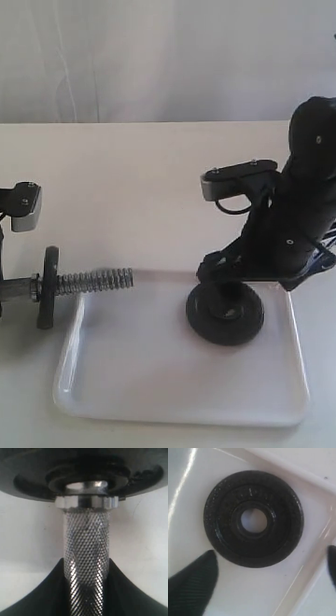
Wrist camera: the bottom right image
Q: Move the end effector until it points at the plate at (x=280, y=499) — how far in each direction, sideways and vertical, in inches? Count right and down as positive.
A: [0.4, -1.5]
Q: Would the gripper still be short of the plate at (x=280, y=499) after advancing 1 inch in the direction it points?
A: Yes.
